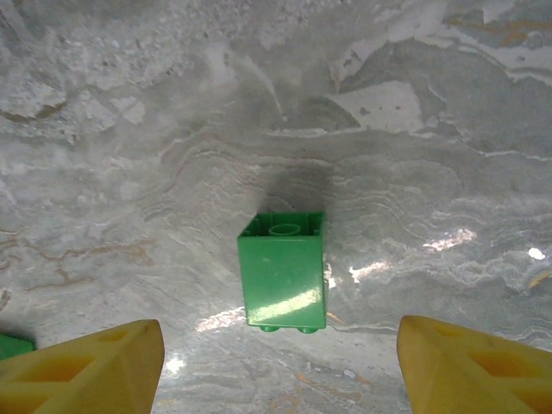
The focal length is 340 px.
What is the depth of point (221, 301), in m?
0.171
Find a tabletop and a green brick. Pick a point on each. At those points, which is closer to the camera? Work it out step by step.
Tabletop: at (129, 129), depth ≈ 15.5 cm
Green brick: at (282, 272), depth ≈ 12.7 cm
Comparison: 12.7 < 15.5
Closer to the camera: green brick
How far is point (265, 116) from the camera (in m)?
0.143
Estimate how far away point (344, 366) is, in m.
0.168
